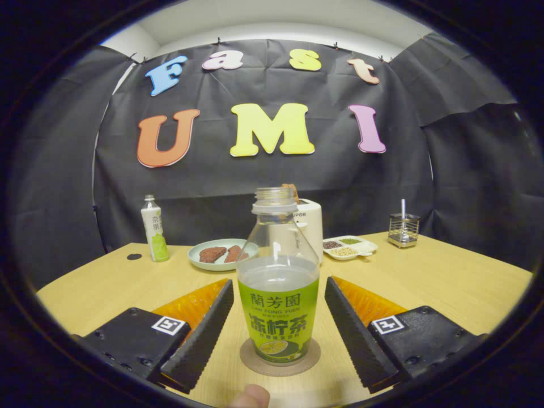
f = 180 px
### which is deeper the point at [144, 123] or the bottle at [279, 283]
the point at [144, 123]

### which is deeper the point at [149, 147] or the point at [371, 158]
the point at [371, 158]

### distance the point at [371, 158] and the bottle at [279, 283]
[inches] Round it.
32 inches

